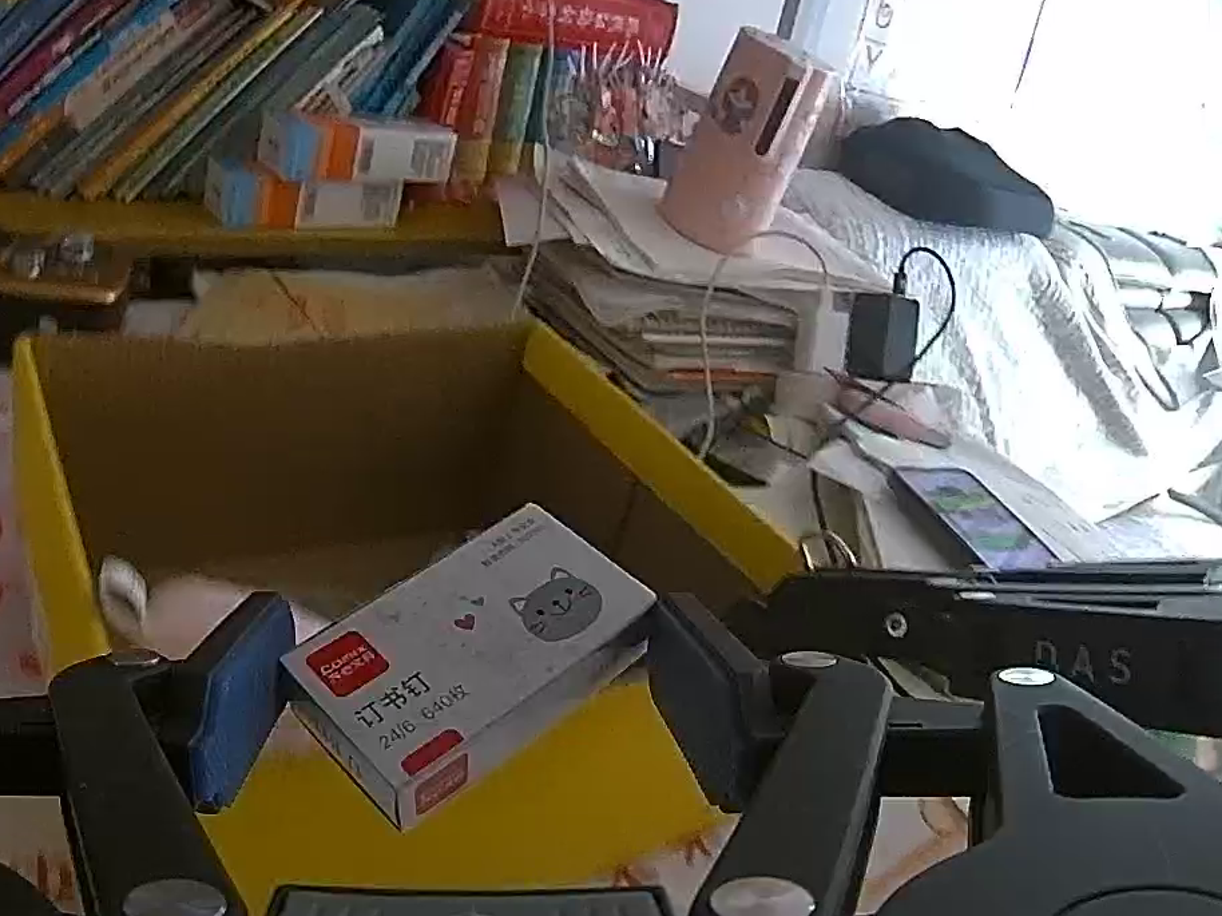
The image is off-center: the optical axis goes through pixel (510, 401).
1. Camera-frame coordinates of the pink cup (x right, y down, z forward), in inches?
(8.2, -6.8, 27.5)
